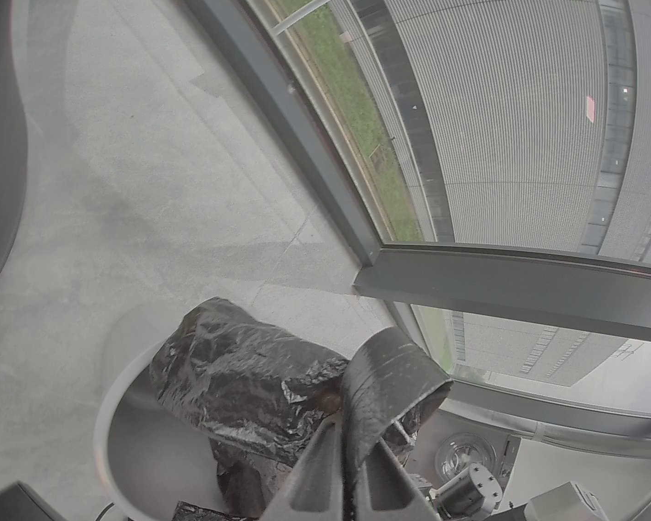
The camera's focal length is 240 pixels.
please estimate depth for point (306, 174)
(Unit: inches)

Looks like 21.8 in.

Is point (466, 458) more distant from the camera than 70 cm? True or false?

true

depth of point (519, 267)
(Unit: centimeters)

Maybe 48.7 cm.

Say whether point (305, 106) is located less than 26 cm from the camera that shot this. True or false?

false

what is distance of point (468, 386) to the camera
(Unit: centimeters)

I'd estimate 145.0 cm.

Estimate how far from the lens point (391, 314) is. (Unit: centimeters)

Approximately 94.5 cm.

